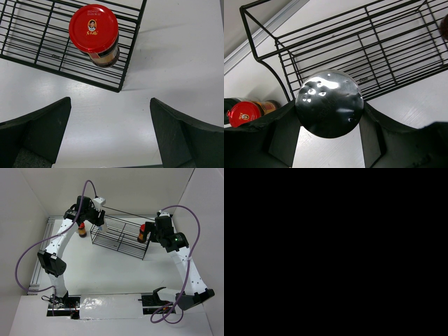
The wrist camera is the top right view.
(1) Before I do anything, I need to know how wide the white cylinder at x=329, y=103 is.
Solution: 55 mm
